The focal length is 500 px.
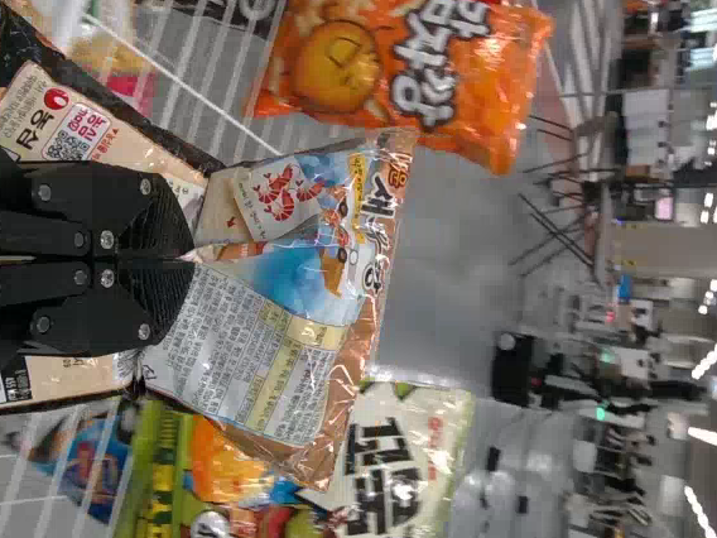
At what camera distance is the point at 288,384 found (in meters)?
0.181

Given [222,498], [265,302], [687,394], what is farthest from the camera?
[687,394]

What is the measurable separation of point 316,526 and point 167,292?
0.800 ft

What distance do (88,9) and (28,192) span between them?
0.532m

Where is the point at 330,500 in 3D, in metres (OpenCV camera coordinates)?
(-0.019, 0.158, 0.340)

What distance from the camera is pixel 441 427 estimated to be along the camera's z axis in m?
0.383

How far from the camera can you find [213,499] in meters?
0.322

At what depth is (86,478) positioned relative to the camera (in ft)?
1.398

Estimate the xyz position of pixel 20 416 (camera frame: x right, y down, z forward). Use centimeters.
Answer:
(-29.8, 13.0, 43.9)

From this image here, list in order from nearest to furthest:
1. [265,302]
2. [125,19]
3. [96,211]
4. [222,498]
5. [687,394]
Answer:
[96,211], [265,302], [222,498], [125,19], [687,394]

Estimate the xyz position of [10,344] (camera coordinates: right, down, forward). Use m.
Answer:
(-0.075, 0.016, 0.108)

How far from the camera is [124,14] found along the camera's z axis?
557 mm

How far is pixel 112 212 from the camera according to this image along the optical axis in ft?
0.437

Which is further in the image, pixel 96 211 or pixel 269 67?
pixel 269 67

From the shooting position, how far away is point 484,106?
14.83 inches

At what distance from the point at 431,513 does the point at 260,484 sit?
0.126 meters

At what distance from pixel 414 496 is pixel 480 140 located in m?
0.266

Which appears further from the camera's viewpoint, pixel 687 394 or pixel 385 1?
pixel 687 394

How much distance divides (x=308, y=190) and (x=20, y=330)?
0.350 feet

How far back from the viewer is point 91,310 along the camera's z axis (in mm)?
127

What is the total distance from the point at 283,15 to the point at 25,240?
14.84 inches

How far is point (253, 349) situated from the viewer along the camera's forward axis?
0.579 feet

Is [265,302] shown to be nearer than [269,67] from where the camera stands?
Yes
